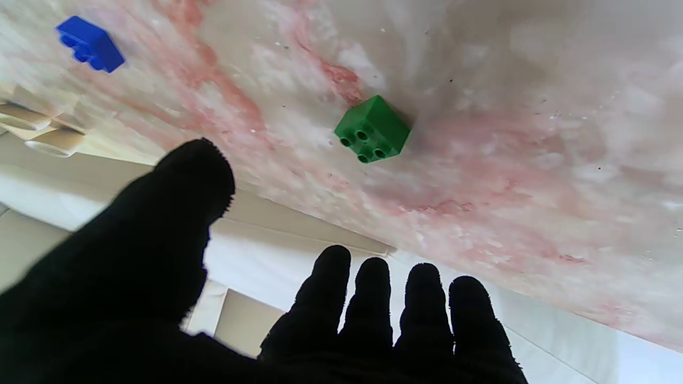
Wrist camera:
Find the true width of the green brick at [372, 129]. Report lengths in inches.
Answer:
approximately 1.8 in
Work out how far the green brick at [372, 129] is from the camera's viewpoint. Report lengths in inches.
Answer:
approximately 7.1 in
